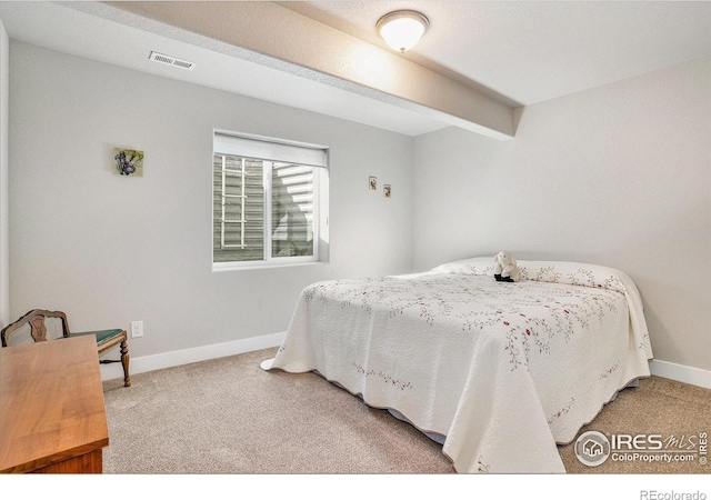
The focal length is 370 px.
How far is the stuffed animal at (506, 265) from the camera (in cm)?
285.2
